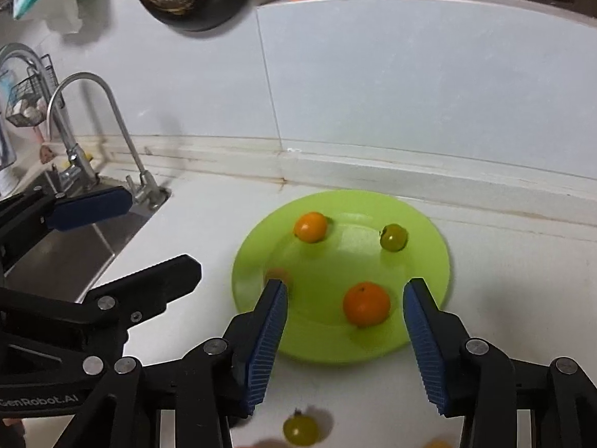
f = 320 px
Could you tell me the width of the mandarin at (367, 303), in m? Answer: 0.040 metres
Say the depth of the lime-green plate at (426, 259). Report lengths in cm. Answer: 30.4 centimetres
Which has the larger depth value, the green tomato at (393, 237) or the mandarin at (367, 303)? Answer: the green tomato
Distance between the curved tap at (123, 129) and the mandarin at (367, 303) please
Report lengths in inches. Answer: 16.3 inches
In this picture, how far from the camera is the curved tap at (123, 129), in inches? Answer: 14.8 inches
